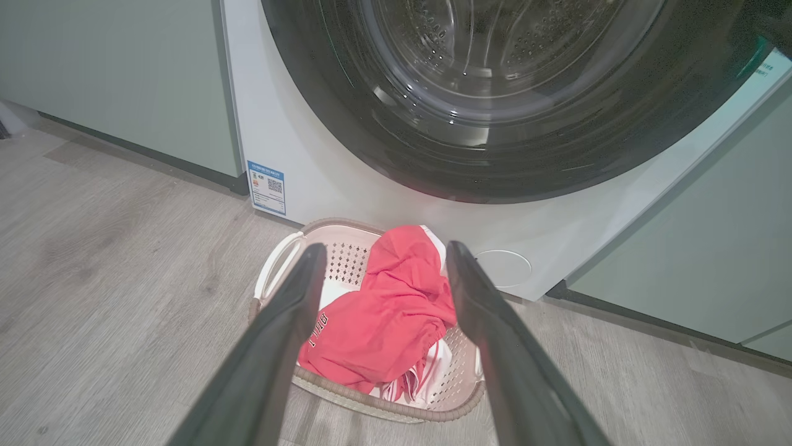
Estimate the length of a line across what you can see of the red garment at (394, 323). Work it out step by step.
Physical size ≈ 13.5 cm
Edges: (354, 291), (427, 350)
Apparent size = √((427 − 354)² + (350 − 291)²) = 94 px
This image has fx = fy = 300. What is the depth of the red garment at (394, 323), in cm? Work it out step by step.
Distance = focal length × physical size ÷ apparent size = 300 × 13.5 ÷ 94 = 43.1 cm
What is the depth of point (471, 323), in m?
0.082
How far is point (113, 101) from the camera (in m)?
0.530
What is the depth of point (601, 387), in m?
0.578
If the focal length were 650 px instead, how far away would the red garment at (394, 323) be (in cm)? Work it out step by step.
Distance = focal length × physical size ÷ apparent size = 650 × 13.5 ÷ 94 = 93.4 cm
